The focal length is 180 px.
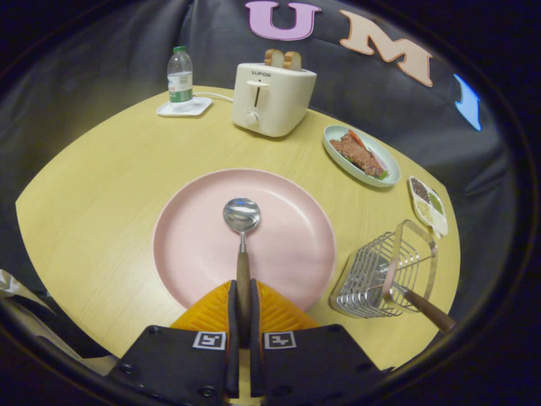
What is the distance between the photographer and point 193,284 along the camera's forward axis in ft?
0.532

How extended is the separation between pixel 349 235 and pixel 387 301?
0.514 ft

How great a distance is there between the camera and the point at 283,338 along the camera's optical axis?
0.195 ft

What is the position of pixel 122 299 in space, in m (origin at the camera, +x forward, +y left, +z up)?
(0.133, 0.169, -0.130)

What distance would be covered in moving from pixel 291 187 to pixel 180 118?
0.349 meters

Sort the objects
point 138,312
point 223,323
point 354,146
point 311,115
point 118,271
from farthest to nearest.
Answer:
point 311,115 → point 354,146 → point 118,271 → point 138,312 → point 223,323

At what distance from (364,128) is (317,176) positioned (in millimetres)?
445

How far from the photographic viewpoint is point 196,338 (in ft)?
0.176

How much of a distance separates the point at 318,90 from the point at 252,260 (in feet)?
2.158

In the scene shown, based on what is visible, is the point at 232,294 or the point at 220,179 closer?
the point at 232,294

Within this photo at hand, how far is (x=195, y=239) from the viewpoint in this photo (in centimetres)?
19.8

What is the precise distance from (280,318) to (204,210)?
0.578ft

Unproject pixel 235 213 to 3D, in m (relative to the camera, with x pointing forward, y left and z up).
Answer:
(0.215, 0.041, -0.015)

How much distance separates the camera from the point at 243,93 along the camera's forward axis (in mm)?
287

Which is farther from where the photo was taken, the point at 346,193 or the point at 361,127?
the point at 361,127

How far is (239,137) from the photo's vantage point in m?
0.351

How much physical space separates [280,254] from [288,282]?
0.129ft

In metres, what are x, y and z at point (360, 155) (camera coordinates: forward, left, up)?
(0.319, -0.177, 0.105)

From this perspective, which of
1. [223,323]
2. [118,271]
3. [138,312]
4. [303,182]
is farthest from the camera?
[303,182]

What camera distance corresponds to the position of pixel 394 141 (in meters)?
0.530

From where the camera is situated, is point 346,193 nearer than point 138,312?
No

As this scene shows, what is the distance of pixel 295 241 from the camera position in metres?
0.222

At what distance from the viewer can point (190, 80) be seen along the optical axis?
32.2 cm
